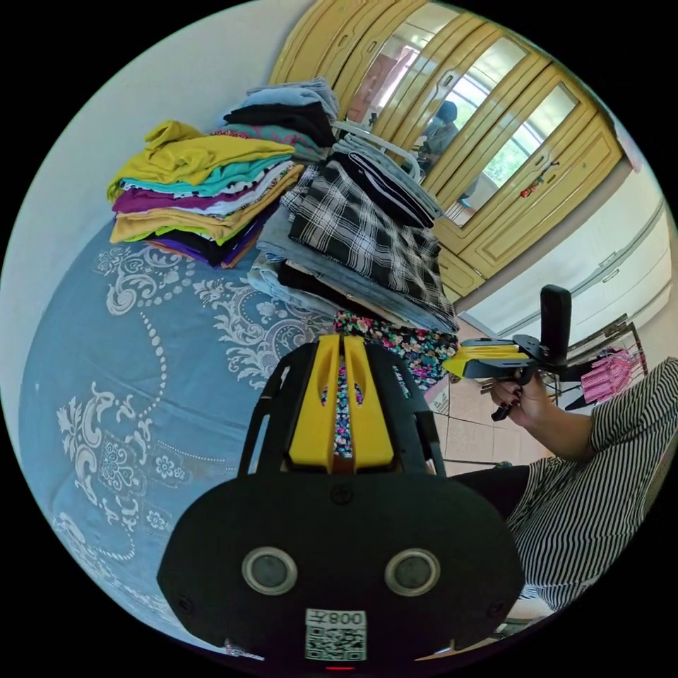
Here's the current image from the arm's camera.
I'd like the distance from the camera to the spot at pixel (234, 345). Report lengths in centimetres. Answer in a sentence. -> It's 31.0 cm away.
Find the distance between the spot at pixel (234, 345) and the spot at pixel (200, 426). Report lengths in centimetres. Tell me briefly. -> About 14.4 cm.
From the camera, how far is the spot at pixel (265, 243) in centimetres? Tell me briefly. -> 24.4 cm.
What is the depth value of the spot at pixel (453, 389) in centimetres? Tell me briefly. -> Looks like 117.9 cm.
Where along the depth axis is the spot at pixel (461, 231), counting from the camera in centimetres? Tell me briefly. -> Depth: 95.0 cm.
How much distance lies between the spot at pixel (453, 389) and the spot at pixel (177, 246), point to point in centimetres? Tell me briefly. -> Just about 147.9 cm.
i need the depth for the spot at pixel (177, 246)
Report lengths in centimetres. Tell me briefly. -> 29.1 cm, roughly.
